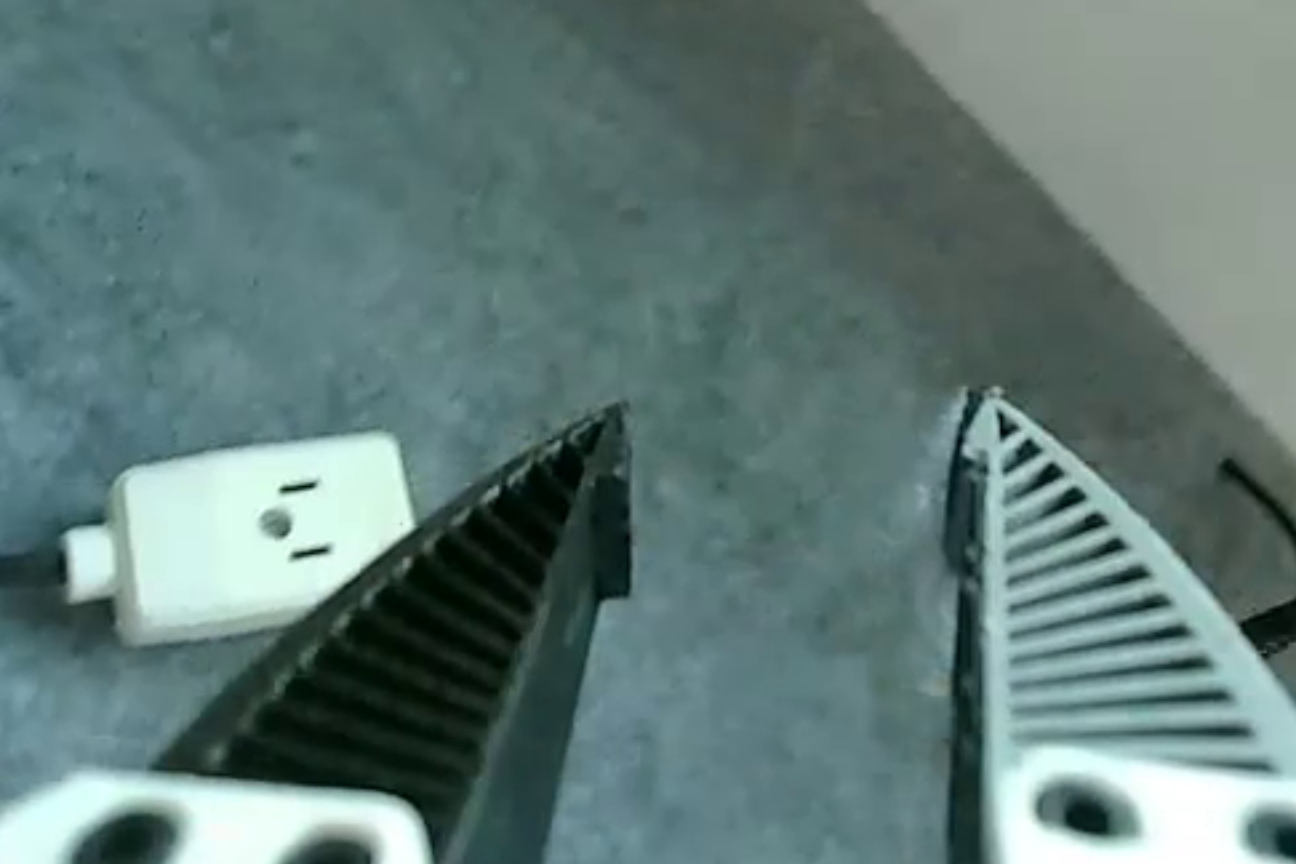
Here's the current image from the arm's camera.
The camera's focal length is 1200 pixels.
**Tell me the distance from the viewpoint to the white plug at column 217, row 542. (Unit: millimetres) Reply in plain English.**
The white plug at column 217, row 542 sits 206 mm from the camera.

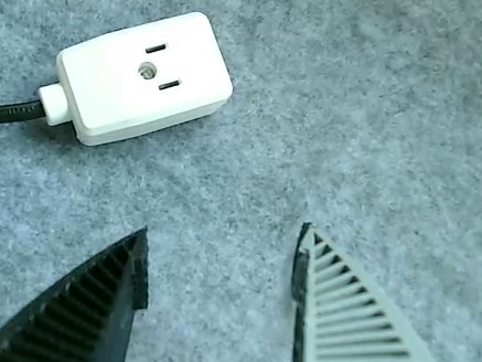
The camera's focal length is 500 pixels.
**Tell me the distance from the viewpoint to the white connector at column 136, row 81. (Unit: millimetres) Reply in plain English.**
The white connector at column 136, row 81 sits 150 mm from the camera.

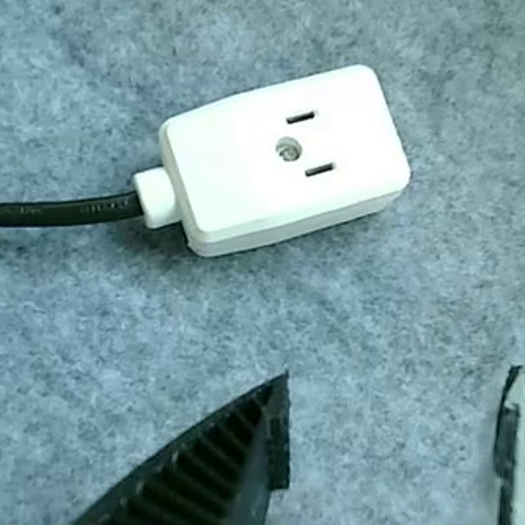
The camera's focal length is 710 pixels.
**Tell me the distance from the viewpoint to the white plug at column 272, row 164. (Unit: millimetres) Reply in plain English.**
The white plug at column 272, row 164 sits 150 mm from the camera.

